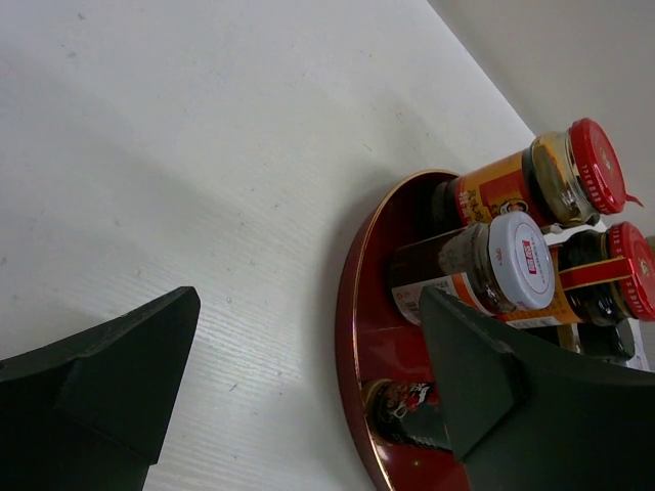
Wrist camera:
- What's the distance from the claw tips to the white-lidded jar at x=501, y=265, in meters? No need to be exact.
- Approximately 0.13 m
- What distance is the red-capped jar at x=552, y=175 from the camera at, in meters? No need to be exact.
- Approximately 0.25 m
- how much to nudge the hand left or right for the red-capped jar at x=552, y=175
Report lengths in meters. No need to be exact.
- Right 0.15 m
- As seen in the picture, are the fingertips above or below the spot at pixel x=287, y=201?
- Below
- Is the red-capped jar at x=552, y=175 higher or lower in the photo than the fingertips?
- Higher
